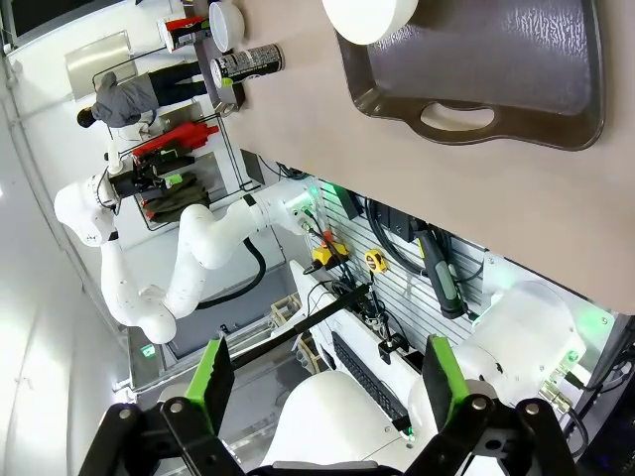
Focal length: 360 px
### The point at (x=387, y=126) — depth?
approximately 1.3 ft

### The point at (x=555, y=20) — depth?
approximately 0.6 ft

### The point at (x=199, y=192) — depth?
approximately 13.9 ft

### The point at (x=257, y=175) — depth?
approximately 14.6 ft

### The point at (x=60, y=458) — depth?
approximately 5.5 ft

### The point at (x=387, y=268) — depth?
approximately 2.9 ft

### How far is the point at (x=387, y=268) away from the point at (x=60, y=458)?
approximately 8.3 ft

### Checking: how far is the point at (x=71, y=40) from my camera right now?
approximately 7.6 ft

